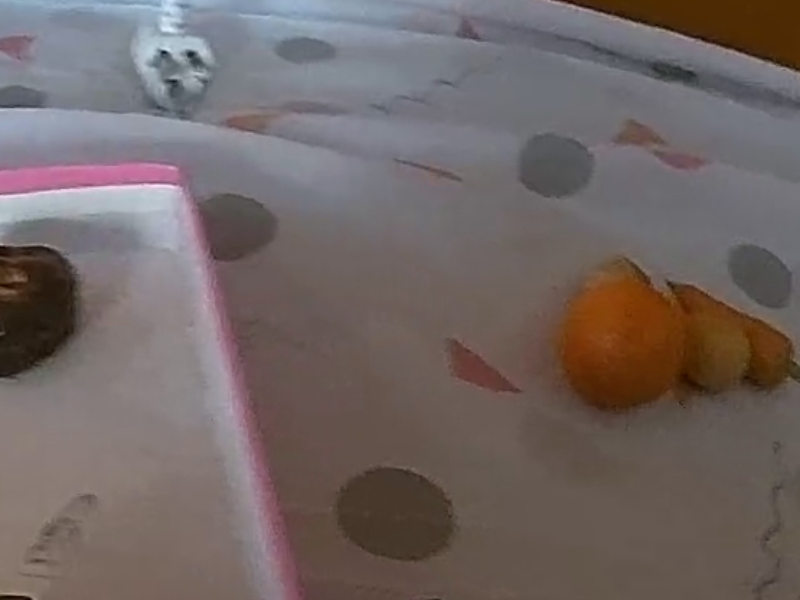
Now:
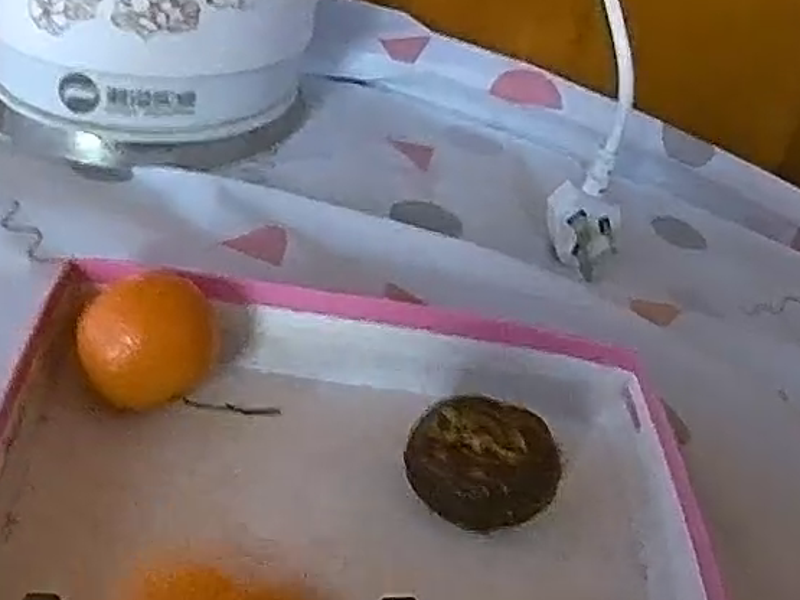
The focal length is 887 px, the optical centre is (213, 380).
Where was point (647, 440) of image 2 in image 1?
[192, 244]
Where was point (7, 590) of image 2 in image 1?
out of view
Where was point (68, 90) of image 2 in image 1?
out of view
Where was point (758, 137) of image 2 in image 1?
out of view
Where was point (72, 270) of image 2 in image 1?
out of view
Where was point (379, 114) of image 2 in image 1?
out of view
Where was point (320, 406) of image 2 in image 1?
out of view
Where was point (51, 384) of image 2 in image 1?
out of view
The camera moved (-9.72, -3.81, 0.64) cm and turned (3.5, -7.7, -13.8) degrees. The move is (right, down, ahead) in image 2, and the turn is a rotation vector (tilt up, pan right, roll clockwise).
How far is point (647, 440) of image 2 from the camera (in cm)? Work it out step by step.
Same point in image 1: (192, 244)
Lens distortion: too large to triangulate
Estimated depth ≈ 24.7 cm
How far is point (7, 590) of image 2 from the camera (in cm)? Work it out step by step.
Same point in image 1: out of view, so can't triangulate
Estimated depth ≈ 20.8 cm
